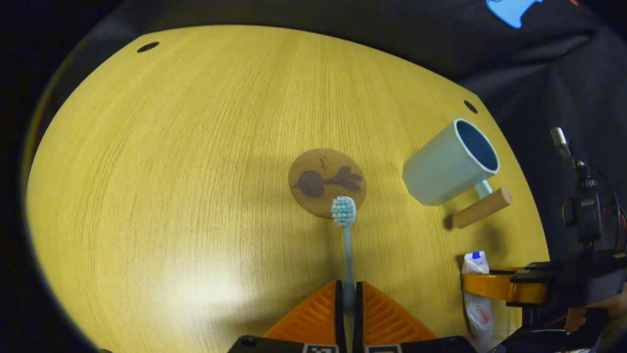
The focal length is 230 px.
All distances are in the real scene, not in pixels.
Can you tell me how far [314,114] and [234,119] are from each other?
98 mm

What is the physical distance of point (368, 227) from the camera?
8.12 inches

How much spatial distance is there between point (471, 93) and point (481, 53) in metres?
0.190

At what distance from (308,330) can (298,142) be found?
0.200m

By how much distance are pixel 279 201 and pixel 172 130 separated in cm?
15.2

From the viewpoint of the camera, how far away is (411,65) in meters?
0.494

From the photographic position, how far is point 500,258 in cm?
23.2

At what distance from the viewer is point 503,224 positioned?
273 millimetres

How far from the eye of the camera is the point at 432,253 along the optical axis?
0.207 meters

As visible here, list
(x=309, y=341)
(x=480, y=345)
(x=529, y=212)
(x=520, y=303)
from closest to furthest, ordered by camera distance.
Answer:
(x=309, y=341)
(x=520, y=303)
(x=480, y=345)
(x=529, y=212)

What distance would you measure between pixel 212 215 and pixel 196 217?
0.015m

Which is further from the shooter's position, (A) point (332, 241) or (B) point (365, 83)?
(B) point (365, 83)

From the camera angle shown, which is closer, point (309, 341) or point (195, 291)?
point (309, 341)

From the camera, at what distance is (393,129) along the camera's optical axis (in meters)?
0.300

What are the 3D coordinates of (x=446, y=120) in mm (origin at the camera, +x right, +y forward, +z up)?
(261, 378, 136)

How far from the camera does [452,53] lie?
472 mm

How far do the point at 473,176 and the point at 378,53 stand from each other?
464 millimetres

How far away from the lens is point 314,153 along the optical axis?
234mm

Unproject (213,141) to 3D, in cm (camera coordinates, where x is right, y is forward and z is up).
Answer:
(-10.4, 21.1, 4.2)

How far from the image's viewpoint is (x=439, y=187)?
212 millimetres

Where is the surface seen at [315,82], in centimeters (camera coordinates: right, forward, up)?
(-0.2, 30.8, 16.0)

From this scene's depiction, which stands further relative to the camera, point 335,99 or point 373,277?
point 335,99

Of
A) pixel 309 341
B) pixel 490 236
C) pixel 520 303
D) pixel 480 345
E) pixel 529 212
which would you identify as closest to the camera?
pixel 309 341
